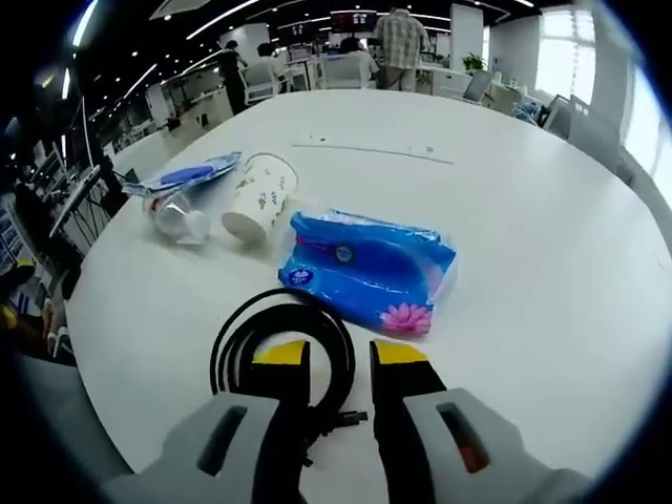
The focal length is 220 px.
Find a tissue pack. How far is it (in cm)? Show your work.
Location: (369, 271)
Edges: (355, 324), (378, 221)
Size in pixels = sqrt((378 - 355)^2 + (324 - 221)^2) = 106 px
Actual size: about 8.3 cm
Depth = focal length * actual size / size in pixels = 220 * 8.3 / 106 = 17.2 cm
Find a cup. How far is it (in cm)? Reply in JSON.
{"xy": [257, 196], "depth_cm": 20.6}
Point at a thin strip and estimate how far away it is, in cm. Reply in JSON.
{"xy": [369, 149], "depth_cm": 35.0}
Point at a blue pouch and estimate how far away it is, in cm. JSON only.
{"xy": [186, 172], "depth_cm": 29.6}
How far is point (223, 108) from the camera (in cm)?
312.5
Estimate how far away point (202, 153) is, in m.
0.47
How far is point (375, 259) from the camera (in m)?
0.17
